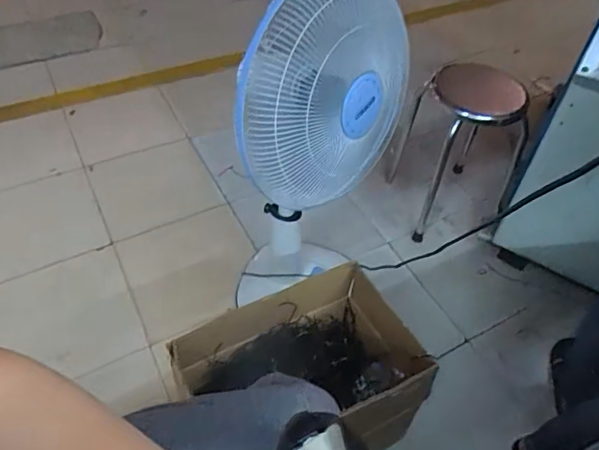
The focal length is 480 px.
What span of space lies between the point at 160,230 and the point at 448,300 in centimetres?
99.1

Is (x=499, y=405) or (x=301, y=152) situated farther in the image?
(x=499, y=405)

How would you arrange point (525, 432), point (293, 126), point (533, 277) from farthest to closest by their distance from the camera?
point (533, 277) → point (525, 432) → point (293, 126)

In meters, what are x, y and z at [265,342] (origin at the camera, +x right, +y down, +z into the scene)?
(-0.081, 0.282, 1.171)

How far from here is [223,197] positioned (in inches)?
69.73

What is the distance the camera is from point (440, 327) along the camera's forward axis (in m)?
1.445

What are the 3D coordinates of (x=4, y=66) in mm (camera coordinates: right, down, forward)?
(-1446, -776, 2376)

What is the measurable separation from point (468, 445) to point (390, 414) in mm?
479

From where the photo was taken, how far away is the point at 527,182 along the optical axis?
4.419ft

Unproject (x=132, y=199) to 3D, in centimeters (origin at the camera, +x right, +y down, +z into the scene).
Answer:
(-59.9, -9.4, 174.4)

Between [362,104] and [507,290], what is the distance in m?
0.951

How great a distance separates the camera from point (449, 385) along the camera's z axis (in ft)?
4.501

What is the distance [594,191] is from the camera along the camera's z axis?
4.076 feet

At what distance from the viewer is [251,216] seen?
1713 mm

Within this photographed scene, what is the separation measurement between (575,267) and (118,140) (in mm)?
1709

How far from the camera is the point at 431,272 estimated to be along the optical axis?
1.618 m

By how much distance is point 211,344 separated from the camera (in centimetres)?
102.8

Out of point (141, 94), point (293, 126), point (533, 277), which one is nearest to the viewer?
point (293, 126)

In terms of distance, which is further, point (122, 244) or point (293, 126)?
point (122, 244)

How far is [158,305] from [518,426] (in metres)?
1.087

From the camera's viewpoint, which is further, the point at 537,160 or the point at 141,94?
the point at 141,94

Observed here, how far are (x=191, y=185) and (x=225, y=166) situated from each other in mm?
148

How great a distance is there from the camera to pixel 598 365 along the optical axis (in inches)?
42.15
